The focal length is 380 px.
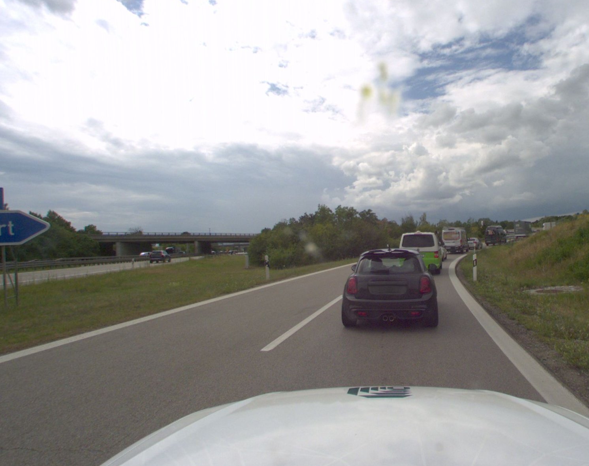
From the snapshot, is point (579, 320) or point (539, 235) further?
point (539, 235)

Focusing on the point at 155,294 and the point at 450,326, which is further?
the point at 155,294

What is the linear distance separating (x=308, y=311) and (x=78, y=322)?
14.5 ft

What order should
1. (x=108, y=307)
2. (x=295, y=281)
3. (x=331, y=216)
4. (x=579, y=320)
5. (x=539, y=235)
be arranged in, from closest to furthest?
(x=579, y=320) → (x=108, y=307) → (x=295, y=281) → (x=539, y=235) → (x=331, y=216)

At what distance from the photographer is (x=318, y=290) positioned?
12.7 m

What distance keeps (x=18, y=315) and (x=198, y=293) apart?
442 cm

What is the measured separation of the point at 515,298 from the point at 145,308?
9.44 metres

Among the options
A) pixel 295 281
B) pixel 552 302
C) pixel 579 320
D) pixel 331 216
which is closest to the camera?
pixel 579 320

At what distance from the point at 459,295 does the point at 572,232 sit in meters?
14.1

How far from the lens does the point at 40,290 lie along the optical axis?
19232 mm

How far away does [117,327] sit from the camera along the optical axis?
809 cm

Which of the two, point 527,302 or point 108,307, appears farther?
point 108,307

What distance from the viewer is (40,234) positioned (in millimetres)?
12938

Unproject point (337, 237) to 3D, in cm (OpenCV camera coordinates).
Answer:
(590, 61, 4968)

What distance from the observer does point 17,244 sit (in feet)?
42.1

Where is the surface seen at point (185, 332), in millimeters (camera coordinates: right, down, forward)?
(-1803, 1717, 7228)

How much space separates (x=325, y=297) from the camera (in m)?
10.9

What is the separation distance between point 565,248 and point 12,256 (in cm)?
8177

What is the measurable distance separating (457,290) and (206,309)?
7087mm

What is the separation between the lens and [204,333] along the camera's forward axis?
23.5 feet

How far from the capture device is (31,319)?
9.89 m

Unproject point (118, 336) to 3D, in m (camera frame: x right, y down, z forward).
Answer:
(-2.88, 1.75, 7.28)

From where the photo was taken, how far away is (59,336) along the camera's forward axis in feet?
24.5
